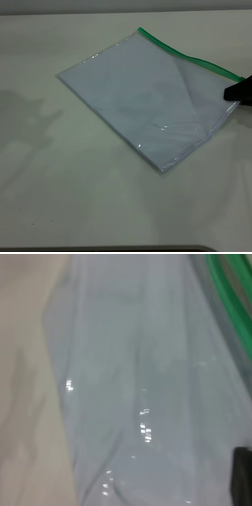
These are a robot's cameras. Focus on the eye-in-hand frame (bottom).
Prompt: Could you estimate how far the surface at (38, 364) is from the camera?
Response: Looks like 39.7cm.

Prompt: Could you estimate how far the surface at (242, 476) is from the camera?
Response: Looks like 10.5cm.

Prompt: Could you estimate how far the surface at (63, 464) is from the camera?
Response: Looks like 32.7cm.

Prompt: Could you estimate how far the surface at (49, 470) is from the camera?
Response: Looks like 35.3cm.

